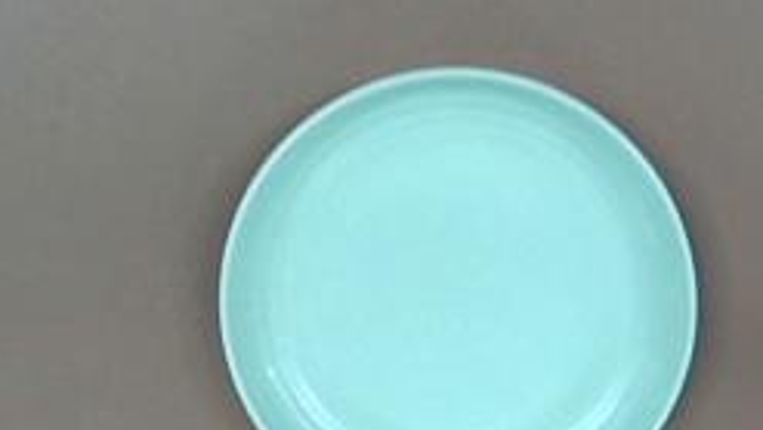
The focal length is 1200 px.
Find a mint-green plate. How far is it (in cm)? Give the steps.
Position in the image: (455, 276)
Endpoints: (220, 303), (693, 303)
Apparent span = 693 - 220 = 473 px
Actual span ≈ 19.8 cm
Depth = focal length * actual span / apparent span = 1200 * 19.8 / 473 = 50.2 cm
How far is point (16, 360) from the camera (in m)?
0.531
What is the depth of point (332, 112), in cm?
47.5
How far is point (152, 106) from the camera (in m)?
0.500
